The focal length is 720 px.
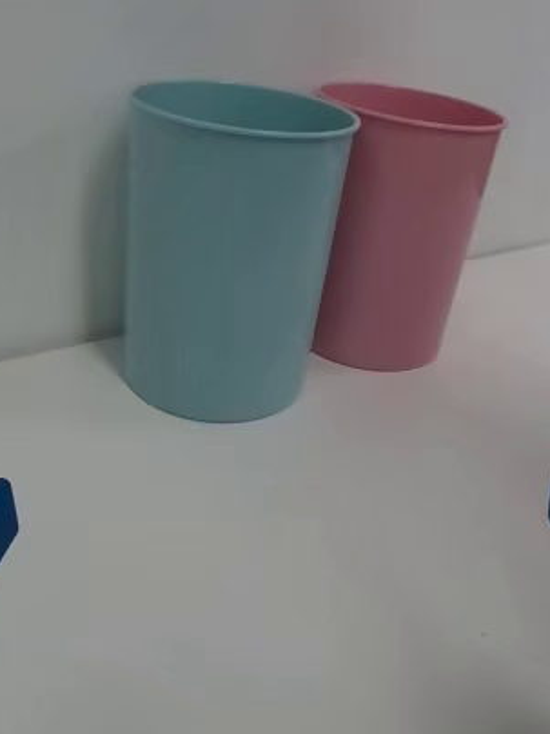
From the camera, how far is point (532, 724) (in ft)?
1.190

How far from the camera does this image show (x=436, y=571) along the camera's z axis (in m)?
0.442

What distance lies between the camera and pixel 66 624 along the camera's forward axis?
380 mm

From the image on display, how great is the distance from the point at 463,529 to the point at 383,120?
297 millimetres

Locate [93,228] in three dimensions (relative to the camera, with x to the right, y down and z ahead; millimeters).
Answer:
(-145, -111, 565)

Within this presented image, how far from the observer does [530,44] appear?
74.6cm

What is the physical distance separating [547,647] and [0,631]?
28.8 cm

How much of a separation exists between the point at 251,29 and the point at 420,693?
0.478m

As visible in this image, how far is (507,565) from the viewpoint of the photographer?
1.480 ft

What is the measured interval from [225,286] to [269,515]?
152 millimetres

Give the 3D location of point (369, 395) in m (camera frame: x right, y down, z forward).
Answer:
(0.079, 0.023, 0.603)

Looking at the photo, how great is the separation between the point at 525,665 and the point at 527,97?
63.5 centimetres

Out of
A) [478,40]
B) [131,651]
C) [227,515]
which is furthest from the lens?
[478,40]

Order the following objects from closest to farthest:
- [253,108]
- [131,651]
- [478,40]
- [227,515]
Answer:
[131,651] < [227,515] < [253,108] < [478,40]

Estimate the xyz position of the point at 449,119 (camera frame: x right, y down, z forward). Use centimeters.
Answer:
(16.2, -23.0, 64.0)

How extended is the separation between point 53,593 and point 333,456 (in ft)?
0.704

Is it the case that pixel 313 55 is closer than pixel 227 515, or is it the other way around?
pixel 227 515

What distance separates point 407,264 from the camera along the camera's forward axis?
0.582 meters

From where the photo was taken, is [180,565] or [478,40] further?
[478,40]

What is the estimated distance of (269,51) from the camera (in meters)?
0.571

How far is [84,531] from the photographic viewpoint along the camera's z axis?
0.437 meters

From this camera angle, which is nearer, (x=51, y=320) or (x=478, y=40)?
(x=51, y=320)

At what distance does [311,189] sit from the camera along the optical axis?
1.525ft
